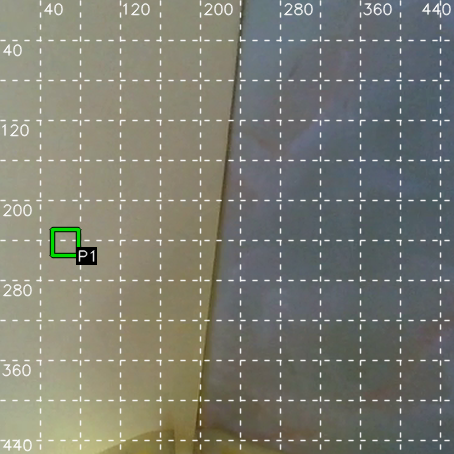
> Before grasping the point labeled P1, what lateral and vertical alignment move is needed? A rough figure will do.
Roughly 2 cm left and 4 cm up.
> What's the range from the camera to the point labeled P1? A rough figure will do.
8 cm or so.
